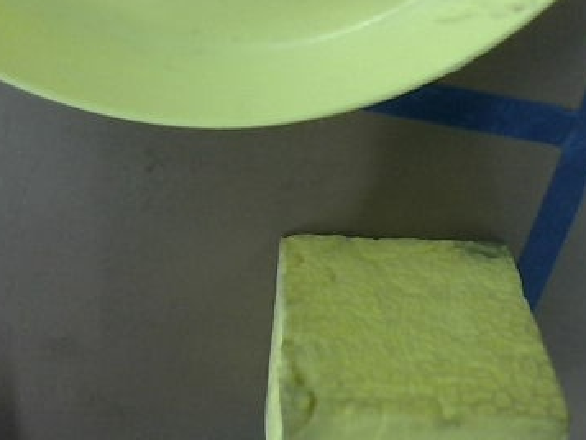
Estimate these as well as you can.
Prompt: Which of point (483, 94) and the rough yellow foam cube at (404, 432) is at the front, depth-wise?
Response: The rough yellow foam cube at (404, 432).

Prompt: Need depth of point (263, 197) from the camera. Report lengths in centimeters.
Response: ~18.9 cm.

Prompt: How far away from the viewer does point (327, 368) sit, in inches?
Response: ~6.1 in.

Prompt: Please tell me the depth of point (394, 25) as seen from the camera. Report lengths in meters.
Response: ~0.155 m.

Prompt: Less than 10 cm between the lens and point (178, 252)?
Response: Nope.

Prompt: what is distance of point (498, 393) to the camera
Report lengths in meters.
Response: ~0.149 m.

